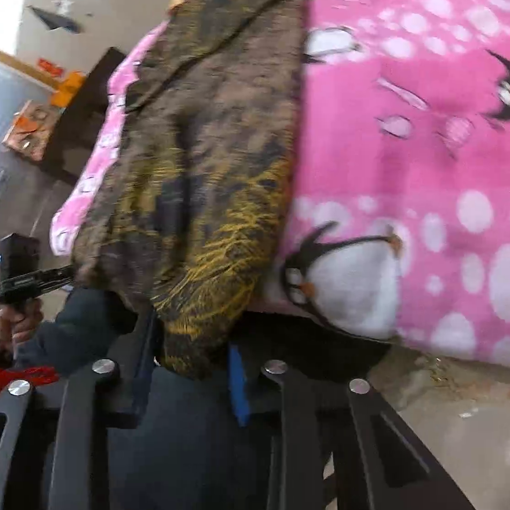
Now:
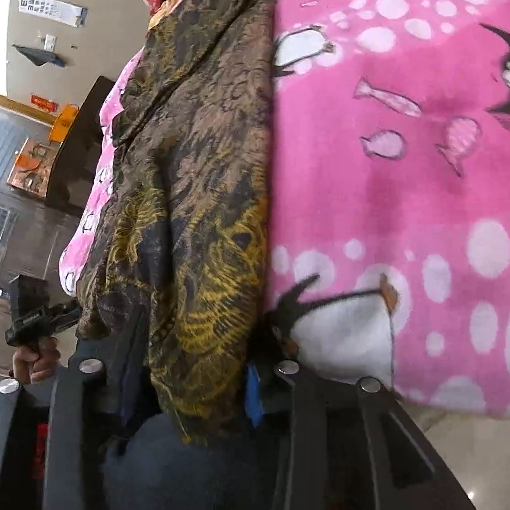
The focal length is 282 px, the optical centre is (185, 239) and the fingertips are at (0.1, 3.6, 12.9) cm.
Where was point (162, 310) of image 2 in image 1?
[176, 253]
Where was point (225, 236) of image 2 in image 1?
[251, 182]
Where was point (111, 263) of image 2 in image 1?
[122, 213]
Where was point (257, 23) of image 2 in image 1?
[289, 15]
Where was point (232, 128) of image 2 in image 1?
[260, 101]
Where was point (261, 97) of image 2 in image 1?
[292, 77]
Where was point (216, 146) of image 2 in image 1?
[242, 115]
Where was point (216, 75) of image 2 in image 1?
[244, 56]
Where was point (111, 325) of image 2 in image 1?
[114, 274]
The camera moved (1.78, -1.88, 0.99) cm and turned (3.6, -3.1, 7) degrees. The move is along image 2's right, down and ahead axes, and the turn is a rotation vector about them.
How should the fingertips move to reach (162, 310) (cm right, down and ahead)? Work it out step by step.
Same point in image 1: (176, 253)
Lens distortion: small
Corrected for the turn = (176, 253) rotated by (-3.6, 3.1, -7) degrees = (194, 271)
Parallax in y = 271 − 310 = -39 px
Pixels from centre = 271 − 239 = 32 px
Depth = (focal length × move down − pixels from centre × move ahead) ÷ parallax = (282 × (-1.88) − 32 × 0.99) ÷ (-39) = (-530.16 − 31.68) ÷ (-39) = -561.84 ÷ (-39) = 14.4 cm
Right of the camera = (x − centre x) × depth ÷ focal length = (162 − 185) × 14.4 ÷ 282 = -1.2 cm
Down from the camera = (y − centre y) × depth ÷ focal length = (310 − 239) × 14.4 ÷ 282 = 3.6 cm
Offset = (right, down, depth) − fingertips = (-1.2, 3.6, 14.4) − (0.1, 3.6, 12.9) = (-1.3, 0.0, 1.5) cm
Between the fingers? maybe
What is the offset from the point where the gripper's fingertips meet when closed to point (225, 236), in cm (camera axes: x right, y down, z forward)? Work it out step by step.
Same point in image 1: (251, 182)
Lens distortion: small
Corrected for the turn = (251, 182) rotated by (-3.6, 3.1, -7) degrees = (260, 191)
Parallax in y = 191 − 236 = -45 px
Pixels from centre = 191 − 239 = -48 px
Depth = (focal length × move down − pixels from centre × move ahead) ÷ parallax = (282 × (-1.88) − (-48) × 0.99) ÷ (-45) = (-530.16 − (-47.52)) ÷ (-45) = -482.64 ÷ (-45) = 10.7 cm
Right of the camera = (x − centre x) × depth ÷ focal length = (225 − 185) × 10.7 ÷ 282 = 1.5 cm
Down from the camera = (y − centre y) × depth ÷ focal length = (236 − 239) × 10.7 ÷ 282 = -0.1 cm
Offset = (right, down, depth) − fingertips = (1.5, -0.1, 10.7) − (0.1, 3.6, 12.9) = (1.4, -3.7, -2.2) cm
Between the fingers? no
